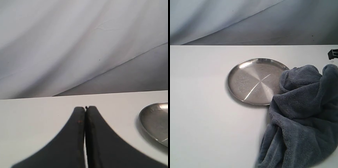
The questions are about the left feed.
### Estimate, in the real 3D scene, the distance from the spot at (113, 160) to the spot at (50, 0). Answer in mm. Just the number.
619

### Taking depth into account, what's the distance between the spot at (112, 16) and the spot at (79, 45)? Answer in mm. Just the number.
147

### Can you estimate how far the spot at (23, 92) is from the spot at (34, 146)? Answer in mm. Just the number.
377

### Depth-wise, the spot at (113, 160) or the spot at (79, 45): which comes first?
spot at (113, 160)

